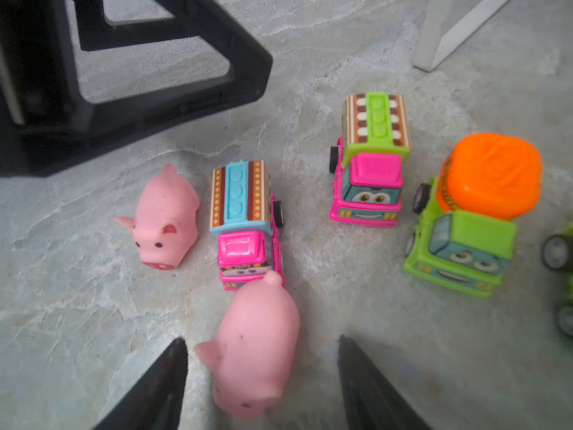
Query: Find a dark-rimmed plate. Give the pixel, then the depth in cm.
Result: There isn't a dark-rimmed plate in this view.
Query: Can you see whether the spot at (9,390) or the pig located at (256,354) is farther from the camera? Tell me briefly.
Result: the spot at (9,390)
